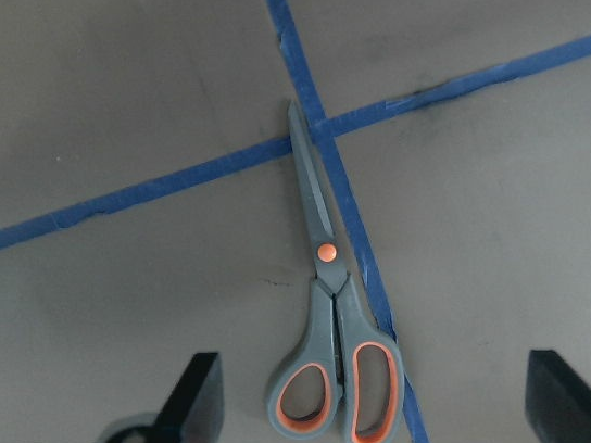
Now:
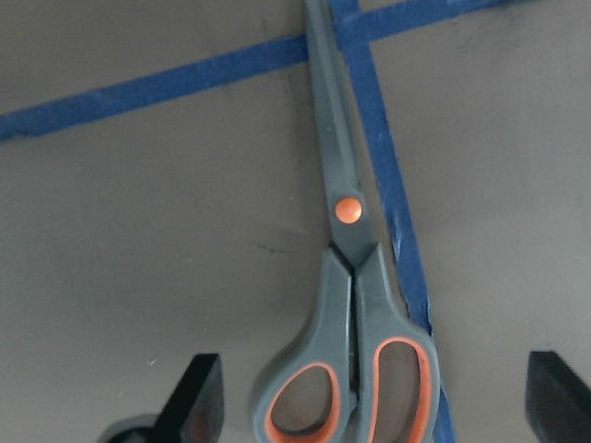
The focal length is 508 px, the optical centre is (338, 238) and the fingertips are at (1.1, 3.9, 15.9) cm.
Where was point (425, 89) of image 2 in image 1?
[375, 166]
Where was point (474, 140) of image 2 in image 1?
[414, 198]
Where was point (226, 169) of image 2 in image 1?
[240, 229]
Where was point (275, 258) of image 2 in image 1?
[277, 289]
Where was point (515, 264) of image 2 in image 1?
[454, 285]
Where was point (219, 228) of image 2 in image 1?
[237, 269]
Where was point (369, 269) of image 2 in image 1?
[345, 293]
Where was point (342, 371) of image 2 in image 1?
[331, 369]
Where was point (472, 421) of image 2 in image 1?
[433, 406]
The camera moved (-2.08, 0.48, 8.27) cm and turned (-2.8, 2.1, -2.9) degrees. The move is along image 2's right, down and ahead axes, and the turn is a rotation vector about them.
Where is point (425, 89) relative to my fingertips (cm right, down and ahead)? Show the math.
In image 1: (375, 166)
Lens distortion: small
With the camera's turn undone = (375, 166) rotated by (2.8, -2.1, 2.9) degrees = (361, 142)
Parallax in x = 361 - 425 = -64 px
Pixels from centre = 361 - 338 = 23 px
Depth = (focal length * move right - pixels from centre * move ahead) / parallax = (508 * (-2.08) - 23 * 8.27) / (-64) = (-1056.64 - 190.21) / (-64) = -1246.85 / (-64) = 19.5 cm
Right of the camera = (x - centre x) * depth / focal length = (425 - 338) * 19.5 / 508 = 3.3 cm
Down from the camera = (y - centre y) * depth / focal length = (89 - 238) * 19.5 / 508 = -5.7 cm
From the fingertips = (right, down, depth) - fingertips = (3.3, -5.7, 19.5) - (1.1, 3.9, 15.9) = (2.2, -9.6, 3.6) cm
Between the fingers? no
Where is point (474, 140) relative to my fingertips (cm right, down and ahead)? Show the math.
In image 1: (414, 198)
Lens distortion: small
With the camera's turn undone = (414, 198) rotated by (2.8, -2.1, 2.9) degrees = (398, 177)
Parallax in x = 398 - 474 = -76 px
Pixels from centre = 398 - 338 = 60 px
Depth = (focal length * move right - pixels from centre * move ahead) / parallax = (508 * (-2.08) - 60 * 8.27) / (-76) = (-1056.64 - 496.2) / (-76) = -1552.84 / (-76) = 20.4 cm
Right of the camera = (x - centre x) * depth / focal length = (474 - 338) * 20.4 / 508 = 5.5 cm
Down from the camera = (y - centre y) * depth / focal length = (140 - 238) * 20.4 / 508 = -3.9 cm
From the fingertips = (right, down, depth) - fingertips = (5.5, -3.9, 20.4) - (1.1, 3.9, 15.9) = (4.4, -7.8, 4.5) cm
Between the fingers? no
